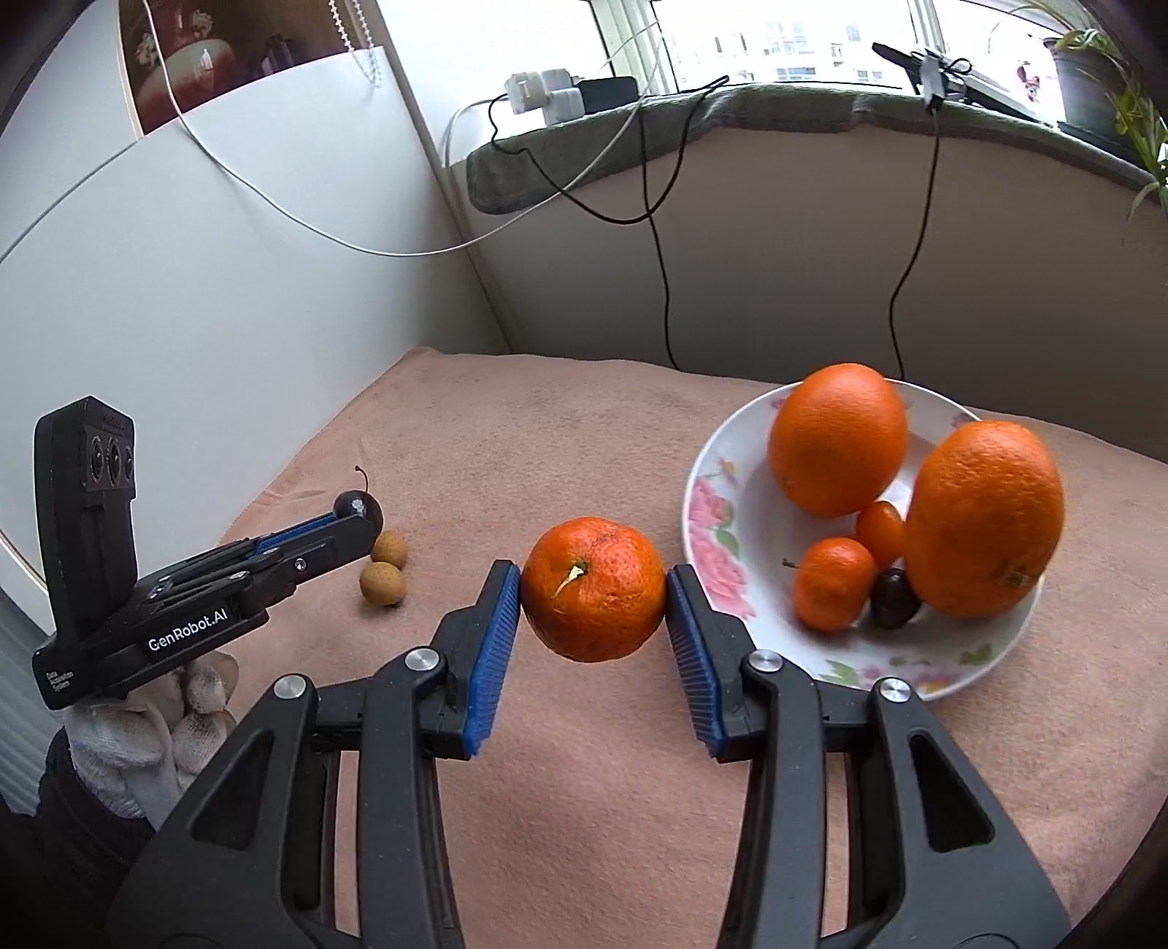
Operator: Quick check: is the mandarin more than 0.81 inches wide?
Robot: yes
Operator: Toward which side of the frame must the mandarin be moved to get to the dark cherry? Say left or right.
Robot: right
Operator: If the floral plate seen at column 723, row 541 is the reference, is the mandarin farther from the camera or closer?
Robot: closer
